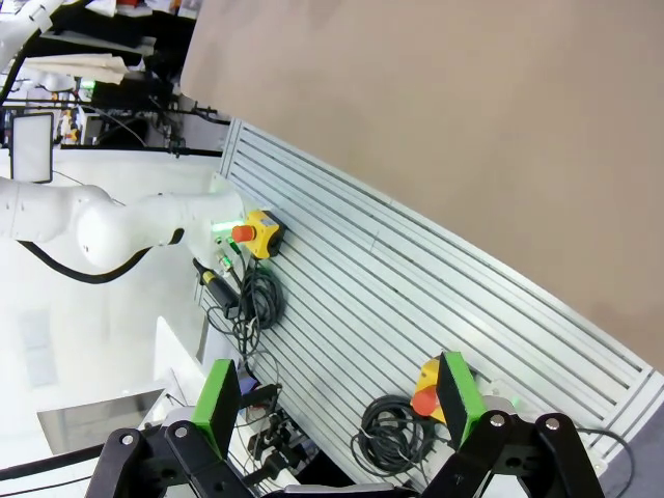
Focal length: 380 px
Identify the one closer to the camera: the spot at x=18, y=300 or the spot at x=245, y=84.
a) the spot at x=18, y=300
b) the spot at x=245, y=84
b
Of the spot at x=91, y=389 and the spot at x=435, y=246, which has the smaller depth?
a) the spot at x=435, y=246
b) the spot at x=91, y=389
a
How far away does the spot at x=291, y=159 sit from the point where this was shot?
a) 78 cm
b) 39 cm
a
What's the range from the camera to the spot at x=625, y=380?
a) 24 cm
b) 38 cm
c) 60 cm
b
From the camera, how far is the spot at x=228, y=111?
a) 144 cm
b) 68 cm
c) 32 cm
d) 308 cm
b
